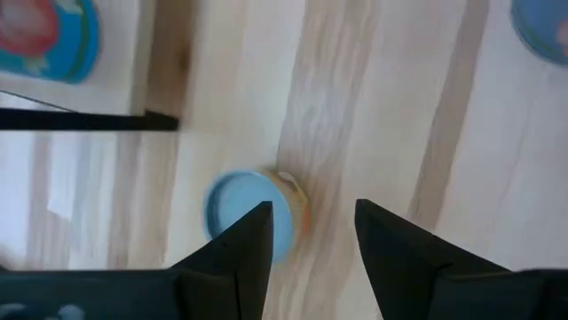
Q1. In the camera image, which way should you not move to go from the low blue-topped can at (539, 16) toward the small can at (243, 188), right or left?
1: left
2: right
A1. 2

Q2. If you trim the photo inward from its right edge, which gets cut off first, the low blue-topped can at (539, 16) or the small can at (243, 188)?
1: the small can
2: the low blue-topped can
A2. 2

